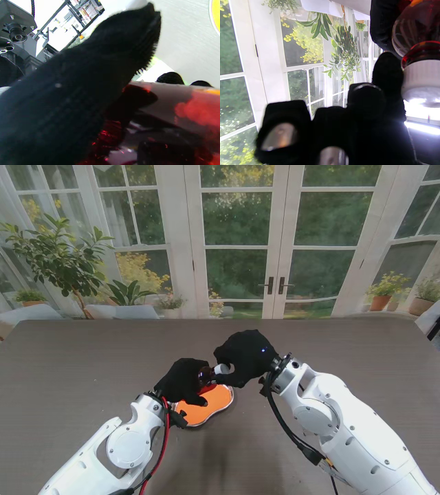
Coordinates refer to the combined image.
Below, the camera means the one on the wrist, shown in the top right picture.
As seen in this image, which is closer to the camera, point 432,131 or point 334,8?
point 334,8

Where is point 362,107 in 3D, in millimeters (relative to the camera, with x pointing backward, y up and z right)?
(-82, -16, 21)

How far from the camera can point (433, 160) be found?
1852mm

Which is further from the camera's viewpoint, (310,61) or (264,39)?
(310,61)

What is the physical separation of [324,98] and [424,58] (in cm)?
64.1

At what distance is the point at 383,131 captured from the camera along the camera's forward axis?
7.8 cm

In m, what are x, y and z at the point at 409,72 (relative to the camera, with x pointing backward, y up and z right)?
(-0.087, 0.007, 0.056)

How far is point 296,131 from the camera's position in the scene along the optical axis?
7.7 cm

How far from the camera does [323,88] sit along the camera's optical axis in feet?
2.28

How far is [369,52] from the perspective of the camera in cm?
111.1

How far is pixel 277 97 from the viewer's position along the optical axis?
0.53 meters

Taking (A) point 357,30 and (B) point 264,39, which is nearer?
(B) point 264,39

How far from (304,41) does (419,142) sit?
2.56 m

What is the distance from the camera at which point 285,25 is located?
504mm

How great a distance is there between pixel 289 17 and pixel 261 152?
524 millimetres

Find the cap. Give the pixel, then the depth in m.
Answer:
(430, 83), 0.076 m

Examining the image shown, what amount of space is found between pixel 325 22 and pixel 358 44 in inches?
15.35

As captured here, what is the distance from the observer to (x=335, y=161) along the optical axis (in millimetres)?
68
